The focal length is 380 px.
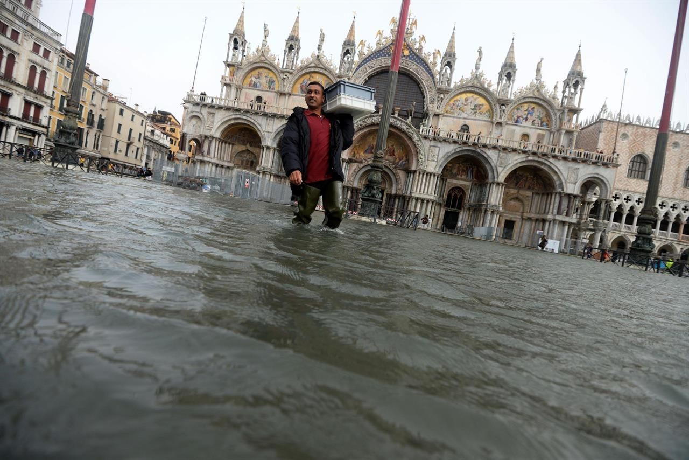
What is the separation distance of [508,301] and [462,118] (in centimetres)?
2515

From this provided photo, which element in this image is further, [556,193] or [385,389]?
[556,193]

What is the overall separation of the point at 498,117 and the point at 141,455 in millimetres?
27281

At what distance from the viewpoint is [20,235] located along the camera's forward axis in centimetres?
171

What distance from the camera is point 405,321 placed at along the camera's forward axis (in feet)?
4.62

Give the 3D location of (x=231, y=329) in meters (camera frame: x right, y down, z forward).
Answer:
(-0.31, 0.27, 1.03)

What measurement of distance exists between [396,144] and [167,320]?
24759 millimetres

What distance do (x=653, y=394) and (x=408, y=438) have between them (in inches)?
35.7

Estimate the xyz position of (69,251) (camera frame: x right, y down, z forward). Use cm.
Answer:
(-115, 9, 157)

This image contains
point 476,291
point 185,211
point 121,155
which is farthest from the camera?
point 121,155

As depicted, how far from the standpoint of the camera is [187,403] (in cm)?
66

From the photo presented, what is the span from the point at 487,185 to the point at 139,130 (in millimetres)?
38126

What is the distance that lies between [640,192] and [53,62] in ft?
155

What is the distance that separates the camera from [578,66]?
81.9ft

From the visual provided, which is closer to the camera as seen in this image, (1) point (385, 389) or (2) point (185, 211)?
(1) point (385, 389)

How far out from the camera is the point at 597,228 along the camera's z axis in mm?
24500

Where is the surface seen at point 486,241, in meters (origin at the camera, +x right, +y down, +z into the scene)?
(7.90, 0.61, 20.91)

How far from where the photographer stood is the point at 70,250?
1.61 metres

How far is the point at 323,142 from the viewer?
15.2 ft

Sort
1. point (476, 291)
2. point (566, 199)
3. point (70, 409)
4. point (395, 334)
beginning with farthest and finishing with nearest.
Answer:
point (566, 199) → point (476, 291) → point (395, 334) → point (70, 409)

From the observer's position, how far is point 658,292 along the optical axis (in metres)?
4.52

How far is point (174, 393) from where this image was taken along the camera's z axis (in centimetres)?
69

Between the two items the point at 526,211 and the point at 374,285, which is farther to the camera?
the point at 526,211
